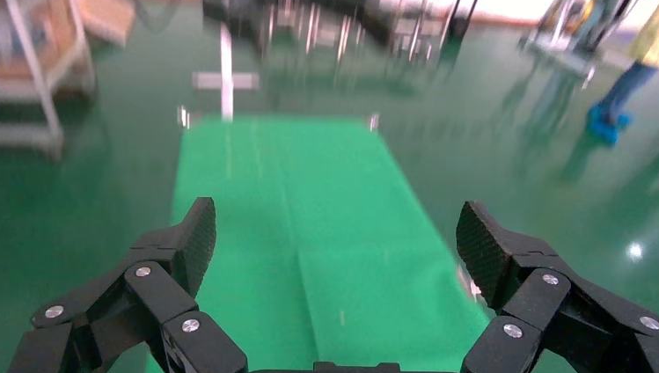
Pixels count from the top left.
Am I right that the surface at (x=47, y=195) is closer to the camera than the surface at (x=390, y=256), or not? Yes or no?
No
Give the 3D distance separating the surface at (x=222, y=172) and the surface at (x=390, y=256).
18.4 inches
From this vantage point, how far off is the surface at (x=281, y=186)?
37.0 inches
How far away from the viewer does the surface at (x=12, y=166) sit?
67.1 inches
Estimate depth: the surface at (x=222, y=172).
37.9 inches
